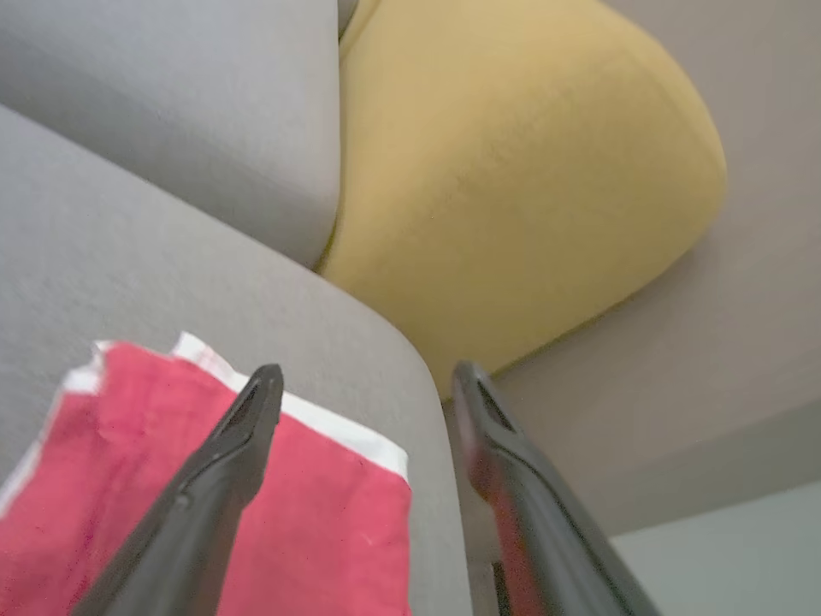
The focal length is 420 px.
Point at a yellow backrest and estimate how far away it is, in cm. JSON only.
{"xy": [515, 189], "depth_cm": 41.5}
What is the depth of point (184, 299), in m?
0.267
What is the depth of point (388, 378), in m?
0.375
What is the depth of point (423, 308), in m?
0.547
